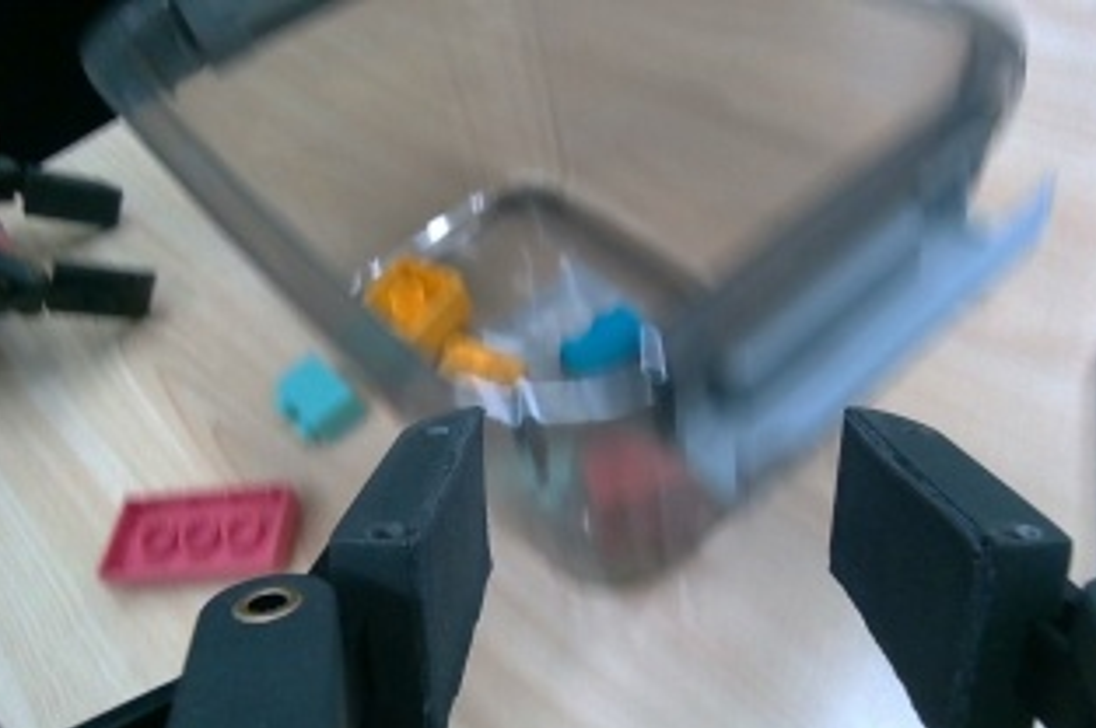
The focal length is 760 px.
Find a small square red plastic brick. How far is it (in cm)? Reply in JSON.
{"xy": [197, 533], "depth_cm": 26.5}
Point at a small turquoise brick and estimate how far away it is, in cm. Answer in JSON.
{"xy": [320, 407], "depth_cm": 28.2}
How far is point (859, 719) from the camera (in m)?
0.209
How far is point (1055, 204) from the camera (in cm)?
30.9
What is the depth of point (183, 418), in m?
0.308
